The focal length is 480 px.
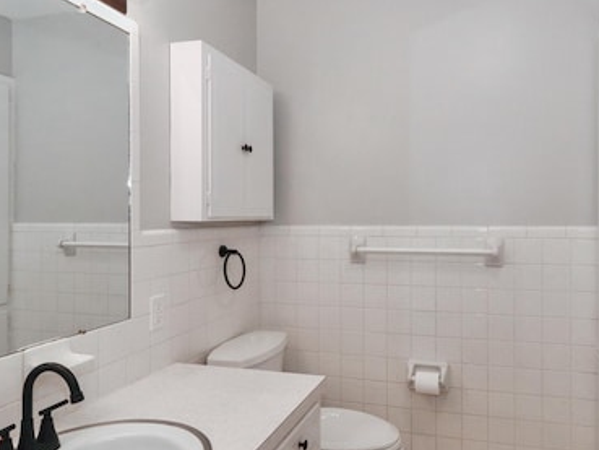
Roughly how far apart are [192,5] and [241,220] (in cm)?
88

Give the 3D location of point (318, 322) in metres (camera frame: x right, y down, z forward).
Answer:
(0.10, 0.48, 2.36)

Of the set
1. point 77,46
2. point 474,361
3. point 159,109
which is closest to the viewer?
point 77,46

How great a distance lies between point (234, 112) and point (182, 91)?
25cm

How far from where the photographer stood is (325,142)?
2.37 m

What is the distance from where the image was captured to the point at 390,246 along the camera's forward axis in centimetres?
224

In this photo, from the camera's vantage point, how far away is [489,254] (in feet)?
6.59

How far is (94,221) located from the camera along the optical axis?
148cm

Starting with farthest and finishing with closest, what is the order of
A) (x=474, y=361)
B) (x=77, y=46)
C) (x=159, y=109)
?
(x=474, y=361), (x=159, y=109), (x=77, y=46)

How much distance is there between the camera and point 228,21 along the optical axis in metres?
2.21

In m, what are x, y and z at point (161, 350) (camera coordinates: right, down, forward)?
(-0.47, 0.43, 1.70)

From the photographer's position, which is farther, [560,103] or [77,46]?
[560,103]

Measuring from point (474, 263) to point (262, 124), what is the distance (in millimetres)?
1147

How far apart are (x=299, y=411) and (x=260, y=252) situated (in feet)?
4.00

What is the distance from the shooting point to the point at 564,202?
6.45 ft

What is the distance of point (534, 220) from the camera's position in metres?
2.01

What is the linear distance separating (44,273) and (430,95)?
1.69 m

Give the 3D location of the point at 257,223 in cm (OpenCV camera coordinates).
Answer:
(-20, -1, 244)

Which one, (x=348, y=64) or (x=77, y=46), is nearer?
(x=77, y=46)

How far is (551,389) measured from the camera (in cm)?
197

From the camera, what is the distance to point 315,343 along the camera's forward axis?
93.1 inches

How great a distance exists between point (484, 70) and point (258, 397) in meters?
1.66

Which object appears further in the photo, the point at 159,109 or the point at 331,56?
the point at 331,56
